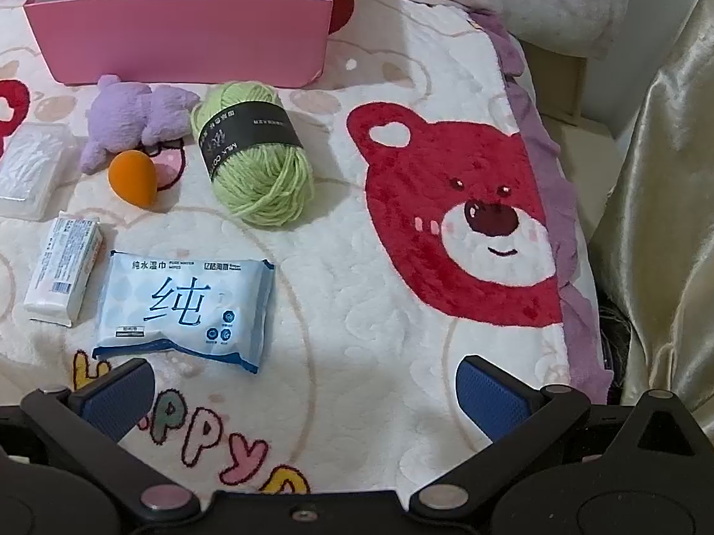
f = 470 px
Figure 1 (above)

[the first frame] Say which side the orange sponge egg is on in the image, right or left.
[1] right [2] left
2
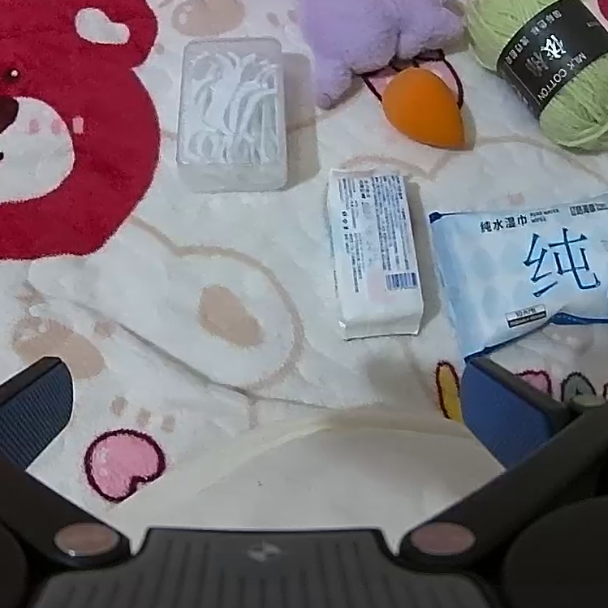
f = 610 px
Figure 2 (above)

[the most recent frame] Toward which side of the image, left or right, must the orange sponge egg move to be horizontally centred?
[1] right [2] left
2
